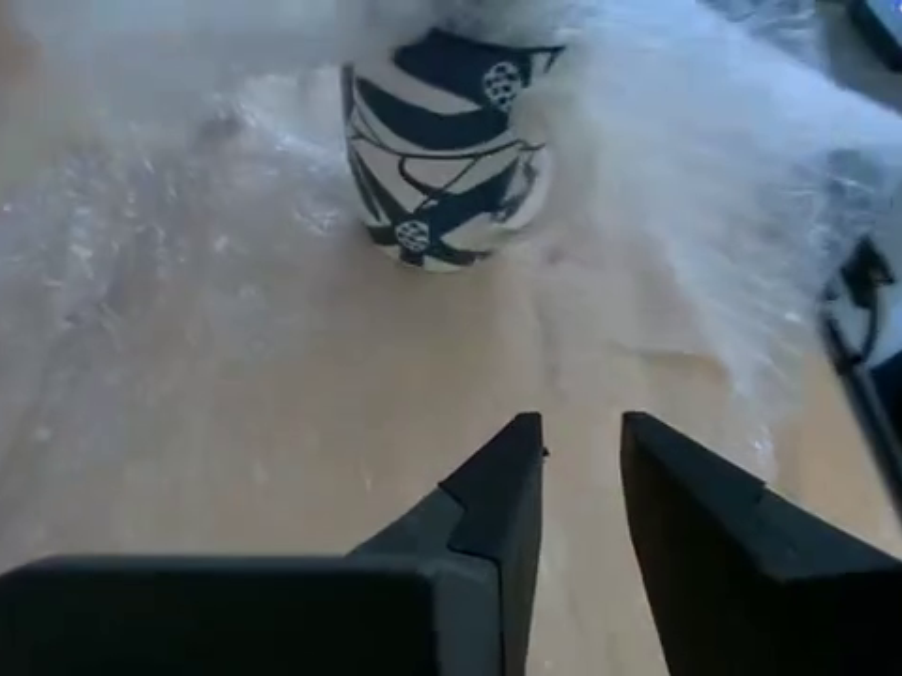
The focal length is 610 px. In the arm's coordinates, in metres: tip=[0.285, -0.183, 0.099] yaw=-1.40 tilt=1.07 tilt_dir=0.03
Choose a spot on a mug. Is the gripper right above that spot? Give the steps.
Mug: pixel (450, 175)
Where the gripper would land: (477, 610)
Offset right in the picture ≈ -0.027 m
Offset up in the picture ≈ 0.109 m
Picture right, in the arm's axes = (cos(yaw), sin(yaw)) = (cos(-1.40), sin(-1.40)) = (0.170, -0.985)
Picture up, in the arm's axes = (-sin(yaw), cos(yaw)) = (0.985, 0.170)
Move = offset right × picture right + offset up × picture up = -0.027 × (0.170, -0.985) + 0.109 × (0.985, 0.170) = (0.103, 0.045) m
Target = tip + move = (0.285, -0.183) + (0.103, 0.045) = (0.388, -0.138) m
Distance to move = √(0.103² + 0.045²) = 0.112 m
Lined up (within 0.02 m)? 0.112 ≥ 0.02, so no
